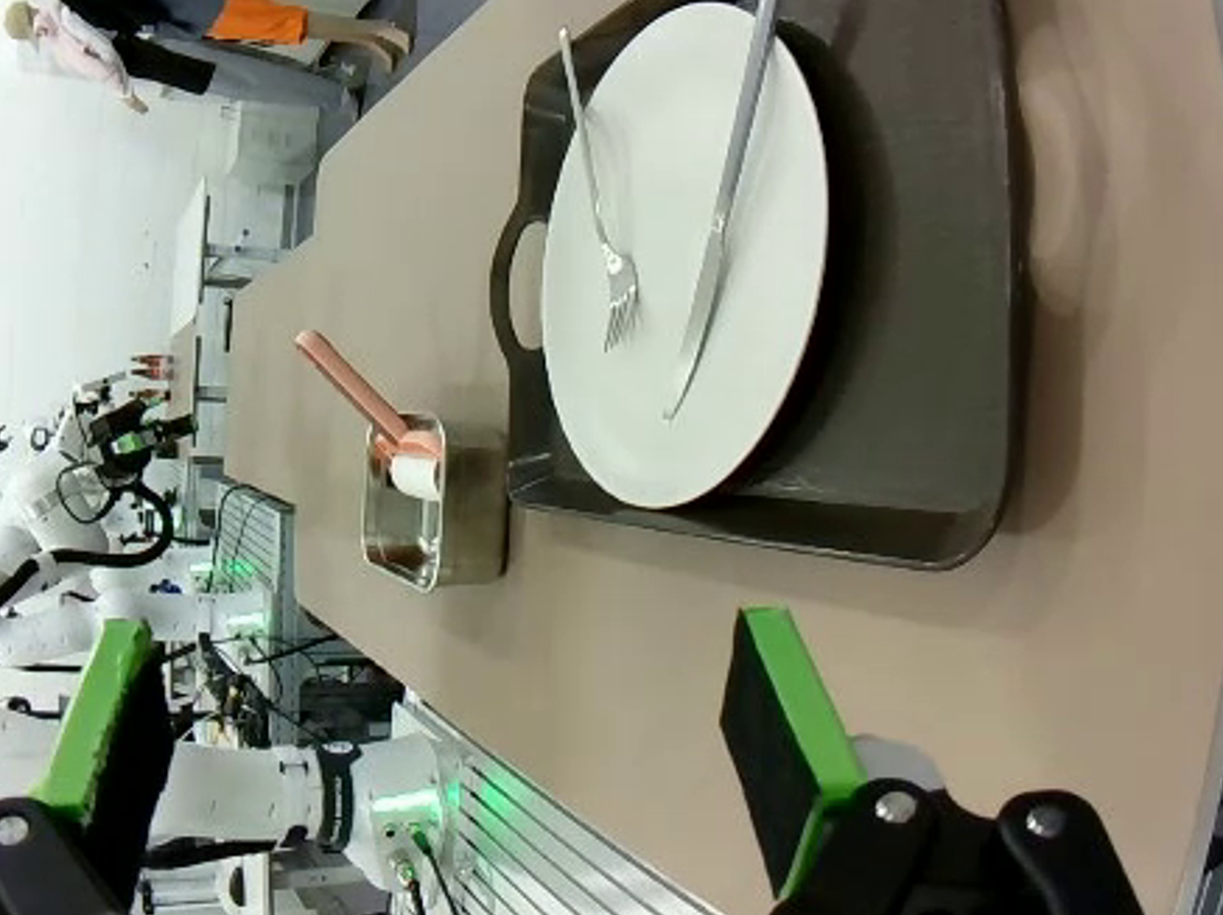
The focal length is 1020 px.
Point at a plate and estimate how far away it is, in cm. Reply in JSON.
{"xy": [667, 99], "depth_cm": 52.3}
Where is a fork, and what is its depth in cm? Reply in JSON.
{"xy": [622, 275], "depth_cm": 55.7}
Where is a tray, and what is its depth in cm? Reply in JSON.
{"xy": [885, 457], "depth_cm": 38.4}
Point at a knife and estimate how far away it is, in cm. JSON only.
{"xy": [703, 303], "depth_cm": 48.3}
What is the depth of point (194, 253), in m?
4.73
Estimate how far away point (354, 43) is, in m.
4.14
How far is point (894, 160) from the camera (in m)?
0.39
